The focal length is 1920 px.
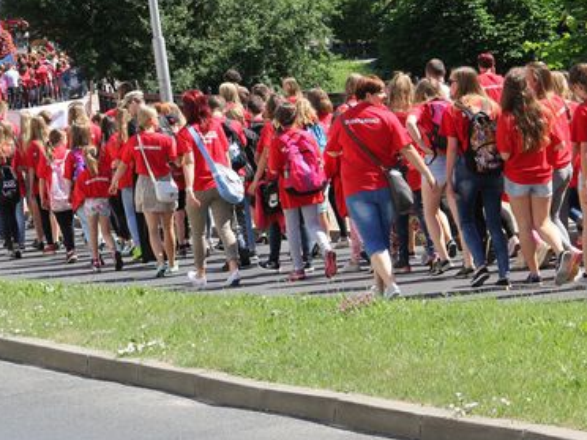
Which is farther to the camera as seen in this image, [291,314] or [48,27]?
[48,27]

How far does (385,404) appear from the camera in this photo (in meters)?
10.3

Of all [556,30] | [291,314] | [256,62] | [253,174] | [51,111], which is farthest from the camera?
[256,62]

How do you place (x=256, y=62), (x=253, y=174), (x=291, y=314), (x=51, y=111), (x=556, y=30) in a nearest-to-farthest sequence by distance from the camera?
(x=291, y=314) → (x=253, y=174) → (x=51, y=111) → (x=556, y=30) → (x=256, y=62)

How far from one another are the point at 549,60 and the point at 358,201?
1271cm

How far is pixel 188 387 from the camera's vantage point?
39.9 ft

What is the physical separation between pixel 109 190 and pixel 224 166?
121 inches

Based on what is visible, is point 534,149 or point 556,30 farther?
point 556,30

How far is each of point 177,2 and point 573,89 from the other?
30.1 m

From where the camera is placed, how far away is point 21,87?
54994 millimetres

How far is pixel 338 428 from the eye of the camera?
10566 mm

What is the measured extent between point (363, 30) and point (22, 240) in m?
53.7

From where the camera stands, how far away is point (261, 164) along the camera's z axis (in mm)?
18241

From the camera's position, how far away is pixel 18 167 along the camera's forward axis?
2383 cm

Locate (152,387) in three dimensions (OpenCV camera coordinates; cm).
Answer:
(-93, 110, 1260)

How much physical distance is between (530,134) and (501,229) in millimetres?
1062

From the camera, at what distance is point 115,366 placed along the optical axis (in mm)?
13017

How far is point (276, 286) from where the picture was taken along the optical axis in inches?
701

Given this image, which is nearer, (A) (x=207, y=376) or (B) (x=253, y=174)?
(A) (x=207, y=376)

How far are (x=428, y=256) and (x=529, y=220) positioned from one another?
2.70 meters

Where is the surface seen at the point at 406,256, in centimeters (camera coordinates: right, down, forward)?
(106, 34, 1801)

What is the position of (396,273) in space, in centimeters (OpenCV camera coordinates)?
(96, 50, 1787)

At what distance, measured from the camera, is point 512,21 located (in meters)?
38.0
